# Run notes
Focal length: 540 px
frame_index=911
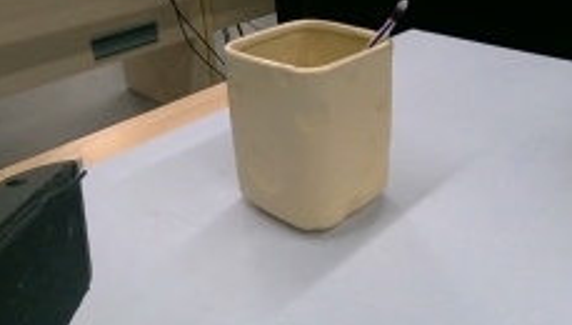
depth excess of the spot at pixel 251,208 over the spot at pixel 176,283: 2 inches
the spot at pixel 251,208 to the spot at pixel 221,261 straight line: 2 inches
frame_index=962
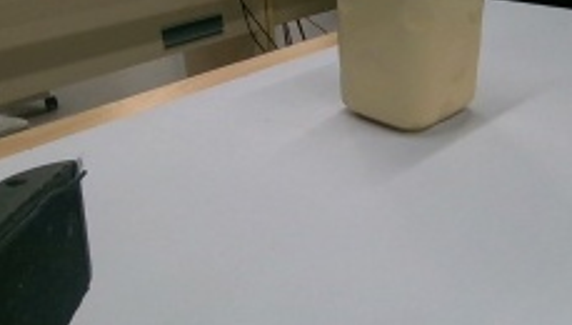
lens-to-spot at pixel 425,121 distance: 15 inches
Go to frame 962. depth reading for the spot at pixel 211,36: 67 inches
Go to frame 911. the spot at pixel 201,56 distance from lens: 67 inches
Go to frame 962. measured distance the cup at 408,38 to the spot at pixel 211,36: 57 inches
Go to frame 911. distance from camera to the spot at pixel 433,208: 14 inches
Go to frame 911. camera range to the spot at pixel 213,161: 17 inches
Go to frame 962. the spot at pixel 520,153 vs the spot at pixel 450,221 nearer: The spot at pixel 450,221
